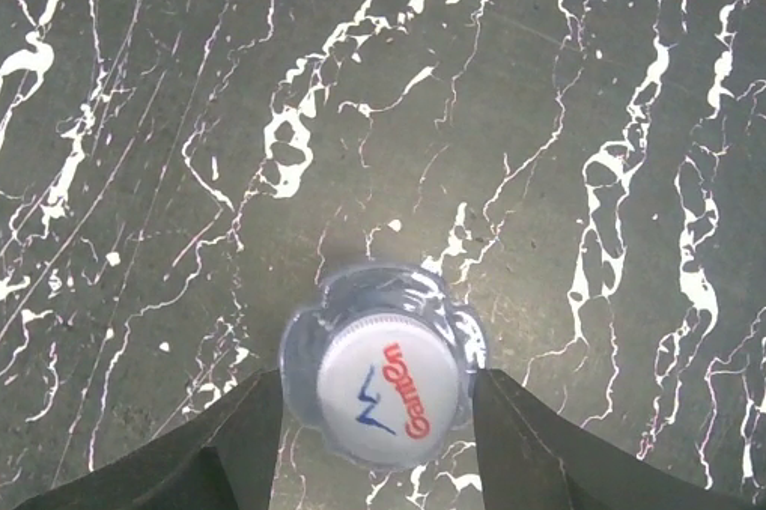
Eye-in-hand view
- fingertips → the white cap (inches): 0.6
